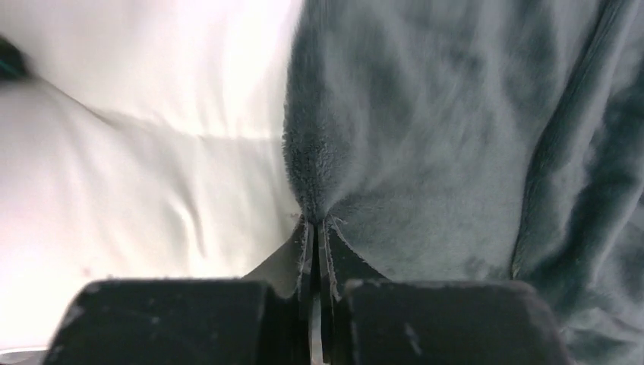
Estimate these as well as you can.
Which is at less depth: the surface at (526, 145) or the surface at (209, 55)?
I'd say the surface at (209, 55).

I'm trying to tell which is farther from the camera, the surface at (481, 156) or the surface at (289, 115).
The surface at (481, 156) is further.

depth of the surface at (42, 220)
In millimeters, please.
The depth is 154 mm.

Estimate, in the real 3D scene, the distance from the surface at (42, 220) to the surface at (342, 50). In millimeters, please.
approx 168 mm

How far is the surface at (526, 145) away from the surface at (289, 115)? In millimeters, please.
Roughly 160 mm.

